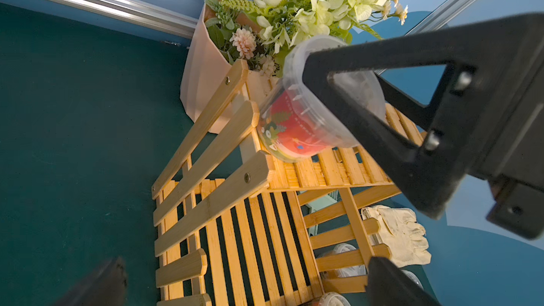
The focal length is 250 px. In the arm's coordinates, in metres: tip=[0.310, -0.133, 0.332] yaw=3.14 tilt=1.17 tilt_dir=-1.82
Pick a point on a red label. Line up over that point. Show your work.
Red label: at (296, 127)
Spot straight below the gripper: (117, 302)
Gap right in the picture ≈ 0.041 m
Gap up in the picture ≈ 0.074 m
Picture right, in the arm's axes = (cos(yaw), sin(yaw)) = (cos(3.14), sin(3.14)) = (-1.000, 0.002)
Picture up, in the arm's axes = (-sin(yaw), cos(yaw)) = (-0.002, -1.000)
Move = gap right * picture right + gap up * picture up = 0.041 * (-1.000, 0.002) + 0.074 * (-0.002, -1.000) = (-0.041, -0.074) m
New position = tip + move = (0.310, -0.133) + (-0.041, -0.074) = (0.269, -0.207) m
Distance to move = sqrt((-0.041)^2 + (-0.074)^2) = 0.085 m
Lined up before the move (within 0.02 m)? 0.085 >= 0.02, so no
